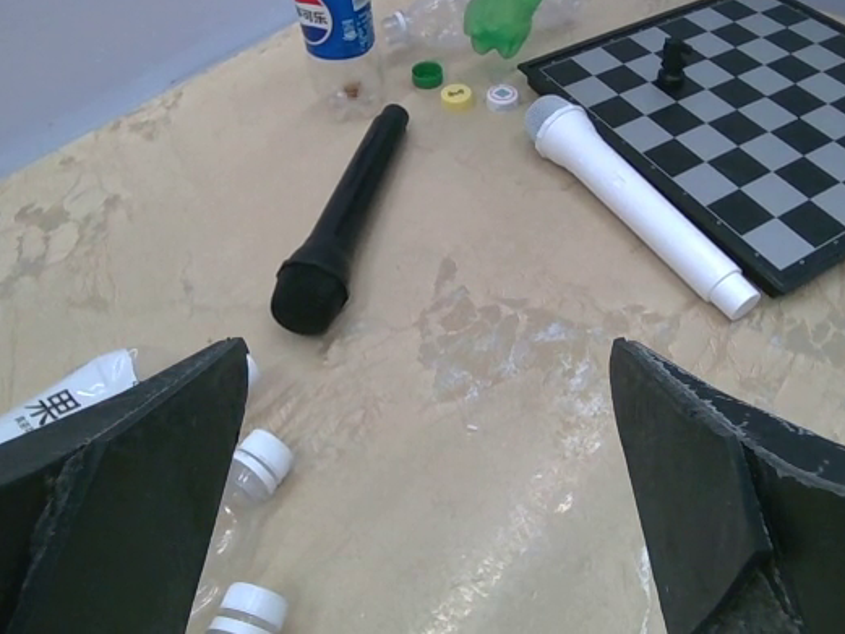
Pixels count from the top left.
If the photo is flipped horizontally, on which side of the white cap seen at x=261, y=451 would the green bottle seen at x=500, y=13 appear: left or right?
1) left
2) right
Answer: 1
Within the frame, could more equal-width items be lined up side by side to the right of the white cap seen at x=261, y=451 than to its left?
1) yes
2) no
Answer: 1
If the gripper must move away from the green bottle seen at x=500, y=13, should it shift right or left in this view?
1) right
2) left
Answer: 2
If a sensor reports each object's distance from the lens in meters, which reading would be higher, the white cap seen at x=261, y=451 or the green bottle seen at x=500, y=13?
1) the green bottle
2) the white cap
Answer: 1
Seen from the camera, to align the gripper with the black microphone, should I move the gripper left or right?
1) left
2) right
Answer: 1
If the green bottle seen at x=500, y=13 were put where the white cap seen at x=261, y=451 is and the white cap seen at x=261, y=451 where the green bottle seen at x=500, y=13 is, would the white cap seen at x=261, y=451 be moving toward the camera?
1) no
2) yes
Answer: 1
